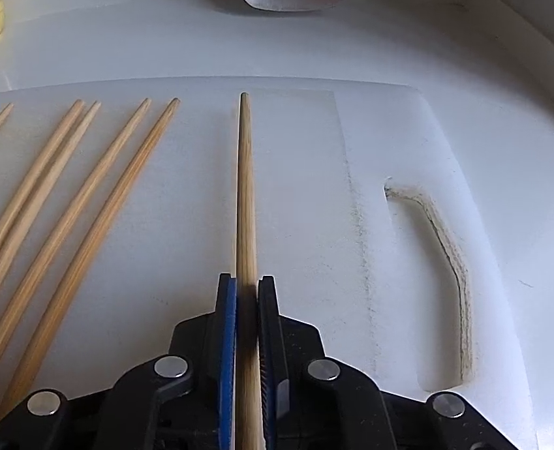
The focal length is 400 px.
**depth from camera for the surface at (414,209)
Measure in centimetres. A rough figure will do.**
The surface at (414,209) lies at roughly 17 centimetres from the camera.

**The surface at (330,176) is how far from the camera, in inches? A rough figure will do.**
The z-distance from the camera to the surface at (330,176) is 7 inches.

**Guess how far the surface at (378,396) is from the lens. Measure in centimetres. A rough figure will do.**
Measured from the camera, the surface at (378,396) is 7 centimetres away.

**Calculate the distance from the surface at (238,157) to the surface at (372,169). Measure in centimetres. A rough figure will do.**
The distance of the surface at (238,157) from the surface at (372,169) is about 6 centimetres.

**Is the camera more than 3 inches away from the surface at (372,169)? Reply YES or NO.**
YES

